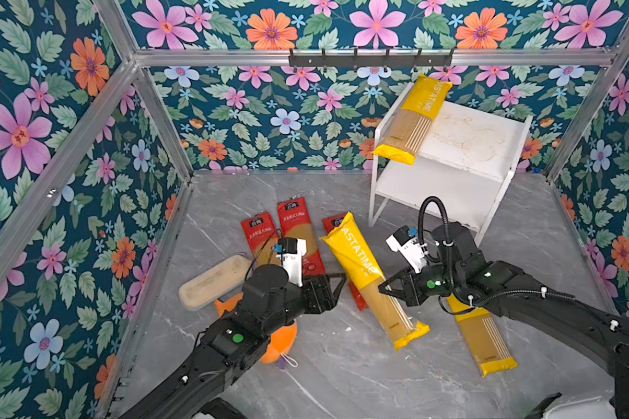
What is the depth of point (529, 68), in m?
0.990
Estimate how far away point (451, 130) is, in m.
0.852
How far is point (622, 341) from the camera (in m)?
0.456
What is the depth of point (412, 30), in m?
0.909
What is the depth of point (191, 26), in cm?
90.4
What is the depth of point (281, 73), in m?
1.001
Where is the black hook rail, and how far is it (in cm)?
(323, 61), 94.1 cm
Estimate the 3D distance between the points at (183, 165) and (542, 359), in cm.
114.1
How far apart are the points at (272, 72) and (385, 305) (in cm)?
65.4
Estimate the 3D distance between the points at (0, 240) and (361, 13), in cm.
80.9
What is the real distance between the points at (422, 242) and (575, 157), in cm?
71.0
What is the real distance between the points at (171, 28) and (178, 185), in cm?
51.3
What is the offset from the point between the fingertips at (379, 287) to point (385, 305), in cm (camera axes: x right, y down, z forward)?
1.1, 3.8, -0.7
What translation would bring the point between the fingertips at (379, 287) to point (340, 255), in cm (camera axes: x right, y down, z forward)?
-8.2, -6.3, 3.1
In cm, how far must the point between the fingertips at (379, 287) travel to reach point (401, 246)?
11.3
